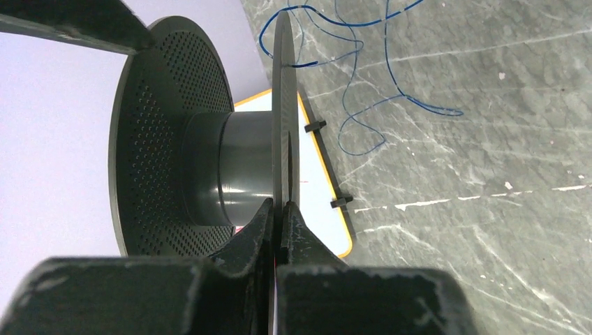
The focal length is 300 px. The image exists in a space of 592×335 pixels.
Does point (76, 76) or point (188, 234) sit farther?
point (76, 76)

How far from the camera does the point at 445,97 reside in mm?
345

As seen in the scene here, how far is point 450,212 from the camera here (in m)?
0.385

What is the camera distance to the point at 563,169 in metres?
0.267

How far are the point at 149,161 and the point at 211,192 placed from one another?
42 millimetres

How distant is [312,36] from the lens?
0.529m

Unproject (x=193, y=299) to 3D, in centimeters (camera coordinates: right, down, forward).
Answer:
(-1.1, 1.4, 3.2)

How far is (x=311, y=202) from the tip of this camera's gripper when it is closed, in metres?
0.436

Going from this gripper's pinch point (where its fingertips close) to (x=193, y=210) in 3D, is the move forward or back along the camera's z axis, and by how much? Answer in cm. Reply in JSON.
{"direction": "forward", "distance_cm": 2.5}

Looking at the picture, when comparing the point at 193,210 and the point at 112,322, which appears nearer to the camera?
the point at 112,322

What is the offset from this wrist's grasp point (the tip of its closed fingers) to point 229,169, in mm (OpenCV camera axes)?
(-32, -17, 24)

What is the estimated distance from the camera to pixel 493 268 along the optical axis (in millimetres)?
355

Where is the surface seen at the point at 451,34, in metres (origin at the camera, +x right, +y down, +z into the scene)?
(0.166, -0.144, 0.318)

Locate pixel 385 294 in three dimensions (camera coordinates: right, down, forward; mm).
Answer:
(10, 13, 32)

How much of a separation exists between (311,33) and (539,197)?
0.414m

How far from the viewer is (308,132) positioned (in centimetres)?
57.7

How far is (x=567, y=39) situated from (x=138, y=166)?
12.79 inches

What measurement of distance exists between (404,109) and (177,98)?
31.9 centimetres

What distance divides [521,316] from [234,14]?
78.7 centimetres

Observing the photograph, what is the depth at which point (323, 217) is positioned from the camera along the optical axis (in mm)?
579

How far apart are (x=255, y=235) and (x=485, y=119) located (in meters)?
0.312

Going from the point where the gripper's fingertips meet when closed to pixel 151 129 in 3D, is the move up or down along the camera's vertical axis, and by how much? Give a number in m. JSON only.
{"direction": "up", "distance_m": 0.036}

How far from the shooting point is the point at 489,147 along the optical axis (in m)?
0.317

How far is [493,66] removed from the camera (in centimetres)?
29.3

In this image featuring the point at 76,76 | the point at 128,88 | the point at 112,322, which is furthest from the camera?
the point at 76,76

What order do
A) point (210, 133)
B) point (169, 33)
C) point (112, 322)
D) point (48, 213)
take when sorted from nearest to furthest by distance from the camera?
1. point (112, 322)
2. point (169, 33)
3. point (210, 133)
4. point (48, 213)
